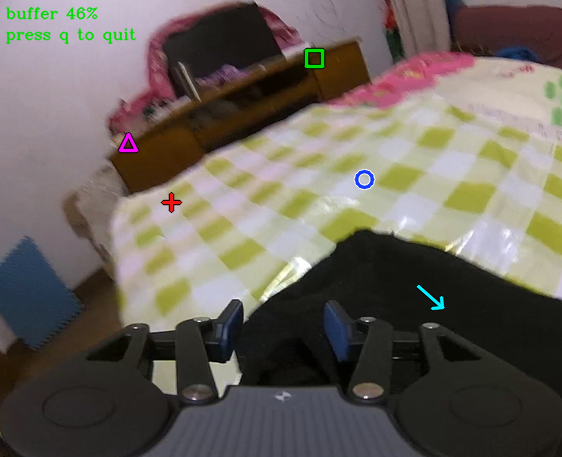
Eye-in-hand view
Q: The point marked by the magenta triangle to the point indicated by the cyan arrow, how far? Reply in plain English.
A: Just about 1226 mm.
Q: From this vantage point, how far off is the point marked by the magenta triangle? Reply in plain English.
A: Somewhere near 1055 mm.
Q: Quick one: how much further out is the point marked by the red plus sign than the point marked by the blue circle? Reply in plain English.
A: About 232 mm further away.
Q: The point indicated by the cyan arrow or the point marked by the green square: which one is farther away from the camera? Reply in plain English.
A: The point marked by the green square is farther.
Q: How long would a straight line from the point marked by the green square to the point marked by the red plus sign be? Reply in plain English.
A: About 1075 mm apart.
